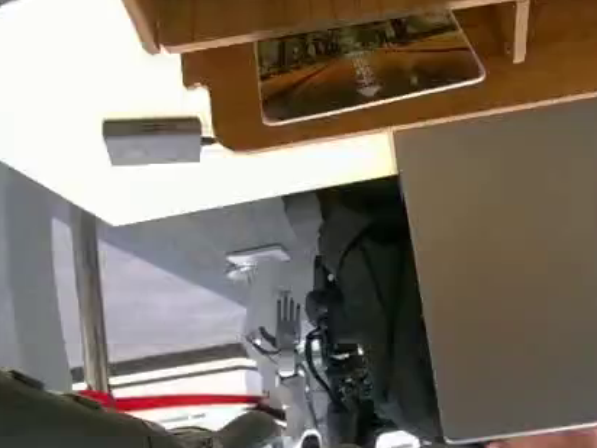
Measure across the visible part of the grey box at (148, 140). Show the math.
Actual size ≈ 6.7 cm
Endpoints: (105, 142), (202, 139)
Size in the image = √((202 - 105)² + (142 - 139)²) = 97 px
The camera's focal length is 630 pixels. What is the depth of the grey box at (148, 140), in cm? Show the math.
Distance = focal length × actual size / size in the image = 630 × 6.7 / 97 = 43.5 cm
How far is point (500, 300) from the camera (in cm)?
35.8
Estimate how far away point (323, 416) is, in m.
2.043
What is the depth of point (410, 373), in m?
0.784
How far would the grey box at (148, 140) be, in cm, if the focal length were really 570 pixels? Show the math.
Distance = focal length × actual size / size in the image = 570 × 6.7 / 97 = 39.4 cm
